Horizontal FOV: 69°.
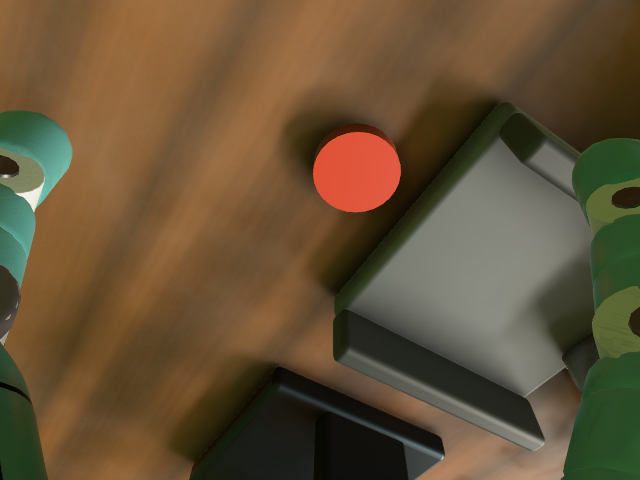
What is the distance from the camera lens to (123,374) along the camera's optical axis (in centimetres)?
24.6

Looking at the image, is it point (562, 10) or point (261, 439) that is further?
point (261, 439)

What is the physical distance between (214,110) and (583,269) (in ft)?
0.509

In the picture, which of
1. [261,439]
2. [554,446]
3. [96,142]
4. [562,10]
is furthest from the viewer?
[554,446]

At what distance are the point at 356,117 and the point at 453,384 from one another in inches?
4.69

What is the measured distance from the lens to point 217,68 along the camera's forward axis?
16.0 centimetres

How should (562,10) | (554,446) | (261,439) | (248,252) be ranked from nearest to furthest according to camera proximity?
1. (562,10)
2. (248,252)
3. (261,439)
4. (554,446)

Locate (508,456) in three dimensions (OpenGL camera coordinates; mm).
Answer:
(113, -129, -278)

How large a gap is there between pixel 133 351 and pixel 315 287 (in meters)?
0.102

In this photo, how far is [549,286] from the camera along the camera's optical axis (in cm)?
19.0

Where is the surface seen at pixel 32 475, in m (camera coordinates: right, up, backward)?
(-0.031, -0.025, -0.050)

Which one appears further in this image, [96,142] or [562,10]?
[96,142]

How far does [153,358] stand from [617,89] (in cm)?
23.3

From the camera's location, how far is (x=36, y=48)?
0.517ft

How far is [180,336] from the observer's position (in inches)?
9.05

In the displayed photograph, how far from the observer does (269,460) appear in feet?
0.852

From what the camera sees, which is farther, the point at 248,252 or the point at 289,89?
the point at 248,252

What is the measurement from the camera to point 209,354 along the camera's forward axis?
23.6 cm

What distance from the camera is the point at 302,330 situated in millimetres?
226

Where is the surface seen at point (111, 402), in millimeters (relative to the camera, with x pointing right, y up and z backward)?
(-116, -91, -259)

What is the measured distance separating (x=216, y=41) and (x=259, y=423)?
7.23 inches

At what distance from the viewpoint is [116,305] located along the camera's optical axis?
22.0 centimetres

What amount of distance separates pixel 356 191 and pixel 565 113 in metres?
0.079
